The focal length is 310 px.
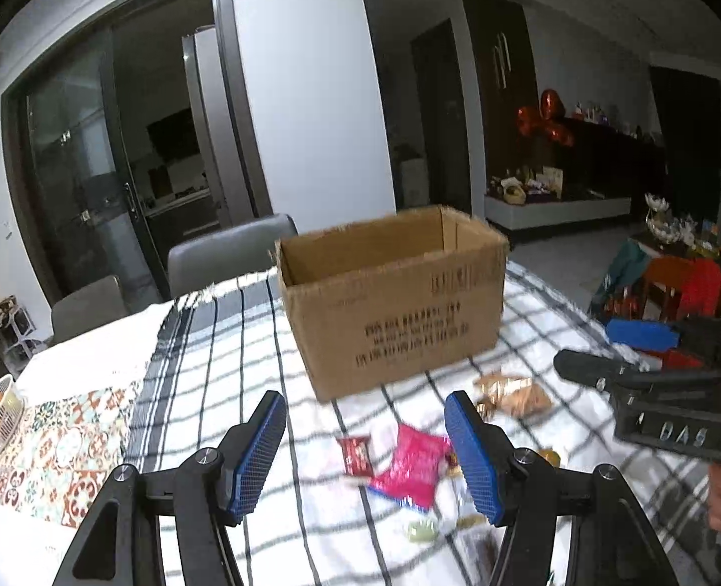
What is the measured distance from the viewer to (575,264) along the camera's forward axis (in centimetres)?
193.4

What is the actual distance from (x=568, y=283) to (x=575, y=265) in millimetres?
323

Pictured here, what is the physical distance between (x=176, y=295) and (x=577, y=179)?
10.581ft

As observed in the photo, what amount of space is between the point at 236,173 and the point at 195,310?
1.001m

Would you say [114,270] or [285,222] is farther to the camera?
[114,270]

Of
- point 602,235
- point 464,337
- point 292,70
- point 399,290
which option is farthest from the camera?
point 602,235

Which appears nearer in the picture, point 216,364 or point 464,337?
point 464,337

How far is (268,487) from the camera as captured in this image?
244 millimetres

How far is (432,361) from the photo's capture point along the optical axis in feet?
1.117

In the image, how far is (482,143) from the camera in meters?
2.220

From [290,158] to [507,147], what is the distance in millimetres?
1909

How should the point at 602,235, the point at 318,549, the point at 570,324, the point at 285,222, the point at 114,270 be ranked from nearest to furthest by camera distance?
the point at 318,549
the point at 570,324
the point at 285,222
the point at 114,270
the point at 602,235

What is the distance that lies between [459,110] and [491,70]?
56.0 centimetres

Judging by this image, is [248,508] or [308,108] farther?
[308,108]

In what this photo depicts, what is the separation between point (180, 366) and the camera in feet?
1.422

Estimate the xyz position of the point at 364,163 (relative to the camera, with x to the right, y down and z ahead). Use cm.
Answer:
(1.7, -61.5, 136.9)

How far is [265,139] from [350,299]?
1.234 m

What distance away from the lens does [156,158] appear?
2794 millimetres

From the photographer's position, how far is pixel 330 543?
0.190 meters

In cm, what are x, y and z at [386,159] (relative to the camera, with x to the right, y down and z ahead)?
(12.0, -64.5, 138.1)

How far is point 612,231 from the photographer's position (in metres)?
2.405

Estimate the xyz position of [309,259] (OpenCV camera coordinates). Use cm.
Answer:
(-6.6, -4.4, 39.5)

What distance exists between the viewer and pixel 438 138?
2949mm
